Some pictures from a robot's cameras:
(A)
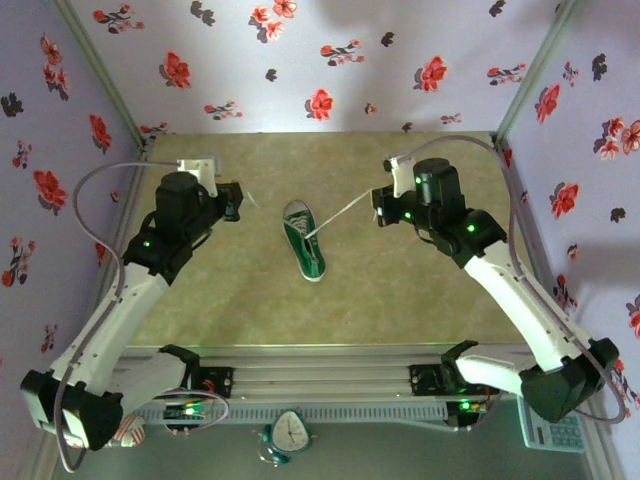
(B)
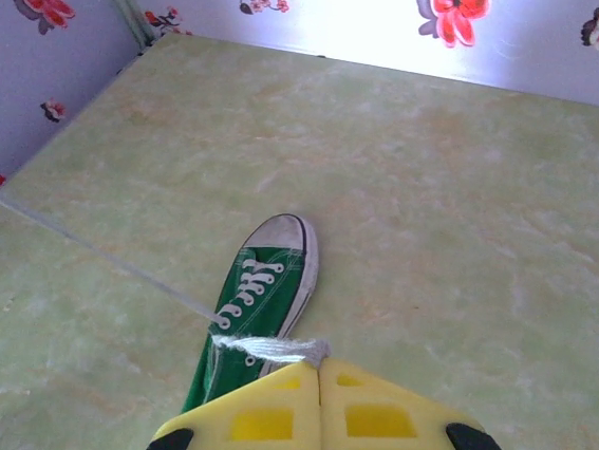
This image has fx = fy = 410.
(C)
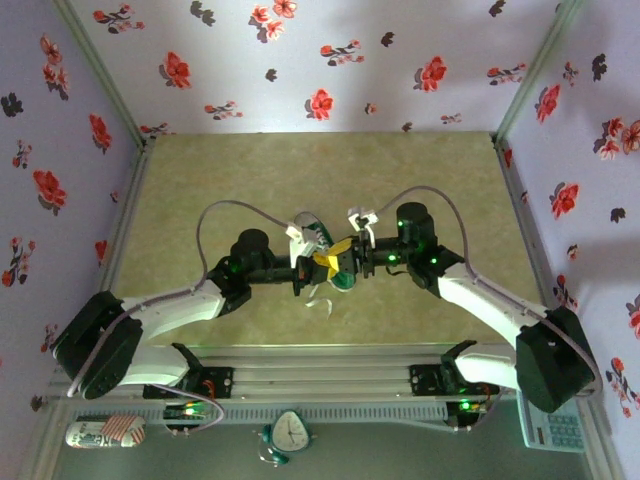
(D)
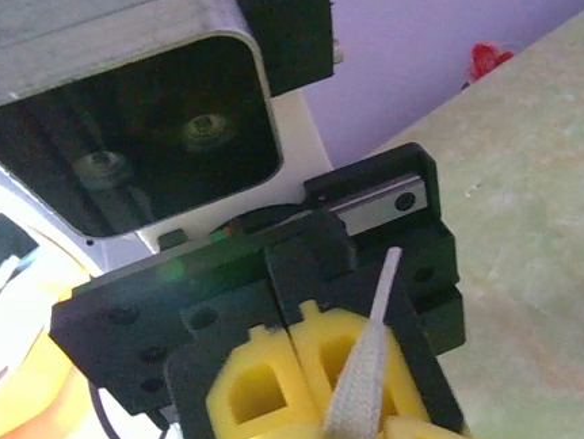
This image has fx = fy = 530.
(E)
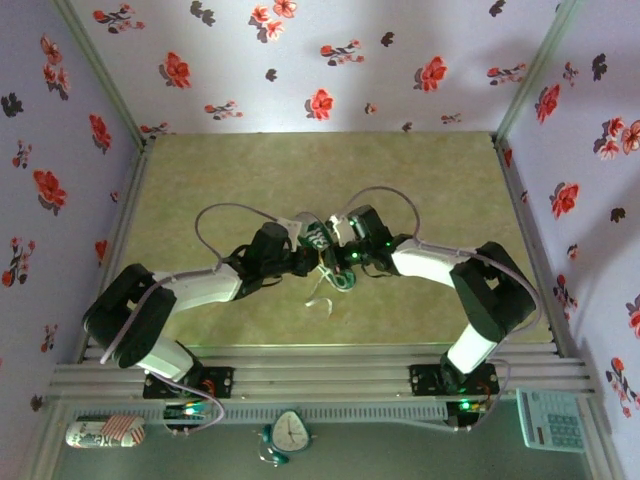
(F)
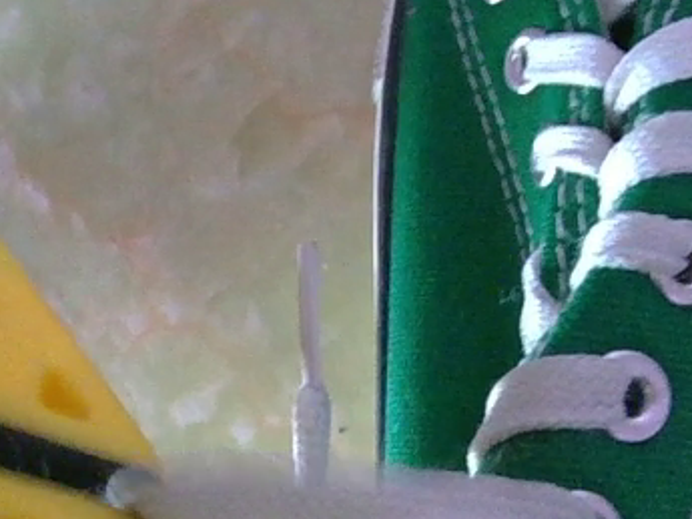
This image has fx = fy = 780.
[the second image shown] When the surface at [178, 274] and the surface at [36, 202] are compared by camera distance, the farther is the surface at [36, 202].
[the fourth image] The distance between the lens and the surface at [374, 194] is 0.14 metres.
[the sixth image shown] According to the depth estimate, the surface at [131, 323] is 0.19 metres from the camera.
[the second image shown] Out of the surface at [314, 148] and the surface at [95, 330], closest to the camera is the surface at [95, 330].
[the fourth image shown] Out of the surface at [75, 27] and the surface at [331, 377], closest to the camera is the surface at [75, 27].
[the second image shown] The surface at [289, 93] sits 0.62 metres from the camera.
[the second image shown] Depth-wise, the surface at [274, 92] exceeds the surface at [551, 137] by 0.15 metres.
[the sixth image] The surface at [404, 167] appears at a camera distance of 0.14 metres.
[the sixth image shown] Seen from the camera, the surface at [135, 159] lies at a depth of 0.20 metres.
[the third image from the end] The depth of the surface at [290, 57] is 0.10 metres.
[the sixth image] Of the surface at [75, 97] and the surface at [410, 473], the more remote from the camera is the surface at [75, 97].
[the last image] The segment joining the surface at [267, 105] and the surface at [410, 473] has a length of 0.10 metres.
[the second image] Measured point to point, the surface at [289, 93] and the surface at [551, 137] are 0.36 metres apart.
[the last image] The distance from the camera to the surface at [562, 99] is 0.11 metres.
